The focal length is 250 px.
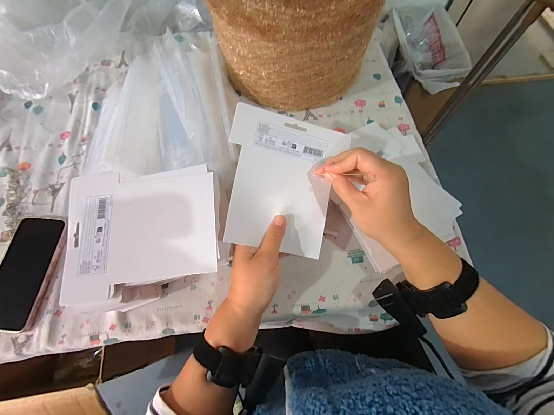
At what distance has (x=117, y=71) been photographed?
52.0cm

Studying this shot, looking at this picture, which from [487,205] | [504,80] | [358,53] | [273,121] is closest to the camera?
[273,121]

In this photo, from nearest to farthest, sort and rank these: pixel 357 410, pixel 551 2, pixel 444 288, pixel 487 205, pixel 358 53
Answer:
pixel 357 410 < pixel 444 288 < pixel 358 53 < pixel 551 2 < pixel 487 205

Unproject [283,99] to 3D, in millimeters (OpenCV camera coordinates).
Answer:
(11, -195, 455)

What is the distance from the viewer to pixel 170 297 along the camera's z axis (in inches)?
13.89

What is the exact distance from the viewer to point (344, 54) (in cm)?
39.0

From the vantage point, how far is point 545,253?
1197mm

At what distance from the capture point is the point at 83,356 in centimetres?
79.7

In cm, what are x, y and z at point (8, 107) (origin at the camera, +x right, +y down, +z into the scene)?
(-52.0, -19.3, 49.0)

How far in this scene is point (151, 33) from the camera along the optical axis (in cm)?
55.3

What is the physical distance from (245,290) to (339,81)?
1.247ft

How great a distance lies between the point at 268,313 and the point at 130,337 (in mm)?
185

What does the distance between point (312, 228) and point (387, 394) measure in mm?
185

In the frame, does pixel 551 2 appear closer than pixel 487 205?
Yes

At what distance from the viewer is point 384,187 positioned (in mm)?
267

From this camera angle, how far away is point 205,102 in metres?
0.443

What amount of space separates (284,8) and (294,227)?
0.302 m

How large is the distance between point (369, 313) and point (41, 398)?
0.761 m

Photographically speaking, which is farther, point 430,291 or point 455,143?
point 455,143

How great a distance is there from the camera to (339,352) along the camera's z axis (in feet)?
1.165

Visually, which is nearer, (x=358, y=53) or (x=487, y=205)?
(x=358, y=53)

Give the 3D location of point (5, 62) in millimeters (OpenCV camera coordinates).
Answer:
(-496, -265, 464)

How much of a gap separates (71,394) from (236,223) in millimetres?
645
